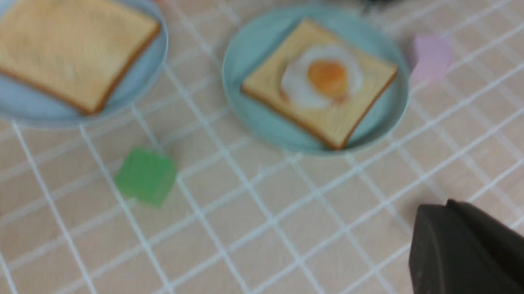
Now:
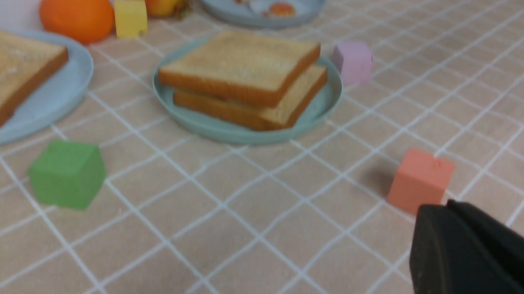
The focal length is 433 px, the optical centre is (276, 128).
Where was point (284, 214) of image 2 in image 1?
[324, 239]
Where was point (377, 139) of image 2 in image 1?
[429, 162]
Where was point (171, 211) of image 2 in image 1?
[228, 221]
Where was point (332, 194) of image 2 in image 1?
[371, 224]
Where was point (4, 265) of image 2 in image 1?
[96, 256]
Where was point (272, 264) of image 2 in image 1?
[305, 290]
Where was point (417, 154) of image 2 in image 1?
hidden
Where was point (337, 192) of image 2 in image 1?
[376, 222]
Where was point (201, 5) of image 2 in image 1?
out of view
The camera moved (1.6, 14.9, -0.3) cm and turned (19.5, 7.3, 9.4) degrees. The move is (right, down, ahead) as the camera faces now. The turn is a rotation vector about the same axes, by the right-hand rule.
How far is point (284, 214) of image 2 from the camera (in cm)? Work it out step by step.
In image 1: (324, 239)
Lens distortion: small
With the camera's turn undone = (324, 239) rotated by (-19.5, -7.3, -9.4) degrees = (305, 409)
Parallax in y = 409 - 214 = 195 px
Pixels from centre = 409 - 128 = 281 px
Depth = (focal length · move down - pixels from centre · move ahead) / parallax = (433 · 14.9 - 281 · (-0.3)) / 195 = (6451.7 - (-84.3)) / 195 = 6536 / 195 = 33.5 cm
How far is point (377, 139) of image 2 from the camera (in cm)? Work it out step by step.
In image 1: (429, 162)
Lens distortion: small
With the camera's turn undone = (429, 162) rotated by (-19.5, -7.3, -9.4) degrees = (394, 292)
Parallax in y = 292 - 139 = 153 px
Pixels from centre = 292 - 128 = 164 px
Depth = (focal length · move down - pixels from centre · move ahead) / parallax = (433 · 14.9 - 164 · (-0.3)) / 153 = (6451.7 - (-49.2)) / 153 = 6500.9 / 153 = 42.5 cm
